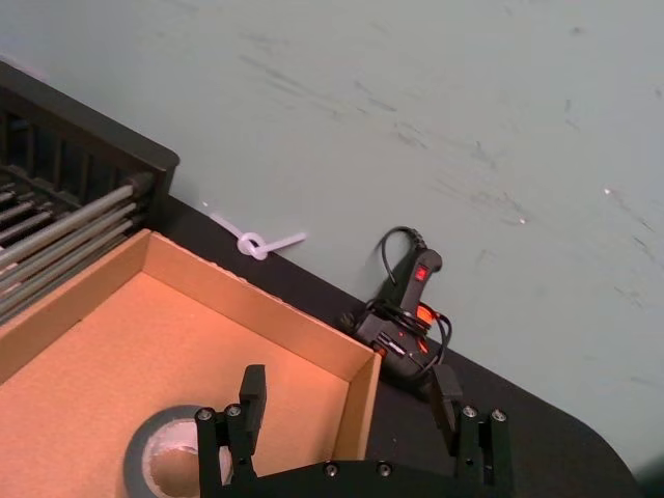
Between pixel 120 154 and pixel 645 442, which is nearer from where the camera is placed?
pixel 120 154

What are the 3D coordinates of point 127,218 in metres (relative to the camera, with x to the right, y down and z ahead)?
(-0.148, -0.026, 0.290)

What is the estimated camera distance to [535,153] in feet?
1.014

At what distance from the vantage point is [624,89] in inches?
10.89

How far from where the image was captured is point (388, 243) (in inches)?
14.83

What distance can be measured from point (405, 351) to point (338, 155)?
174 mm

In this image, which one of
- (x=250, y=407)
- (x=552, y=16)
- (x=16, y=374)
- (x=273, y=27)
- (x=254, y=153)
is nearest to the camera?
(x=250, y=407)

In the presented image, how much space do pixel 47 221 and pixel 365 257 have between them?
0.264 meters

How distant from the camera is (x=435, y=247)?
14.42 inches

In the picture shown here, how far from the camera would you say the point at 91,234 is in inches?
9.84

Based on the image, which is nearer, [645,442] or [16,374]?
[16,374]

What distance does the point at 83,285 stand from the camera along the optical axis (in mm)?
249

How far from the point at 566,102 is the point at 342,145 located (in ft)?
0.557

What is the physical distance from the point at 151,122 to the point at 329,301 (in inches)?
9.49

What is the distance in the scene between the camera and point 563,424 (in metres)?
0.400

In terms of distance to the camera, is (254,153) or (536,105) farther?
(254,153)

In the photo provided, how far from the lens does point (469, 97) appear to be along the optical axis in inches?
11.95

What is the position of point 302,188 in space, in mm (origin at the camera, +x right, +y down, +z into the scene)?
(-30, -61, 375)

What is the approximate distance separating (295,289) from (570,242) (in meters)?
0.240

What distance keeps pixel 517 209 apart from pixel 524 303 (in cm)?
9.3

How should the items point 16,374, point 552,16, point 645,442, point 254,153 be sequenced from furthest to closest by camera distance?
point 645,442 > point 254,153 > point 552,16 > point 16,374

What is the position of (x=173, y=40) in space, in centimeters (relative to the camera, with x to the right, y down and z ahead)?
(-13.8, -18.4, 34.7)

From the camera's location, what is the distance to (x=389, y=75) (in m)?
0.312
